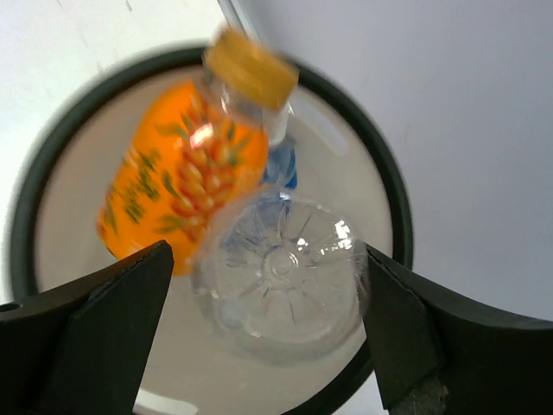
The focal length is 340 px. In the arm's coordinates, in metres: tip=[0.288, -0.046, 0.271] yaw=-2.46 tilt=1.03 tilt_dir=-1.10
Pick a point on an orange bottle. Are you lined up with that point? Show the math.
Orange bottle: at (196, 156)
Where the gripper would land if it went straight down: (198, 249)
Error right in the image ≈ -0.030 m
Error up in the image ≈ 0.041 m
Image right, in the arm's axes = (cos(yaw), sin(yaw)) = (cos(-2.46), sin(-2.46)) = (-0.777, -0.630)
Image up, in the arm's axes = (-sin(yaw), cos(yaw)) = (0.630, -0.777)
Move = error right × image right + error up × image up = -0.030 × (-0.777, -0.630) + 0.041 × (0.630, -0.777) = (0.049, -0.013) m
Goal = tip + move = (0.288, -0.046) + (0.049, -0.013) = (0.337, -0.059) m
Length of the move = √(0.049² + (-0.013)²) = 0.051 m
Lined up (within 0.02 m)? 0.051 ≥ 0.02, so no
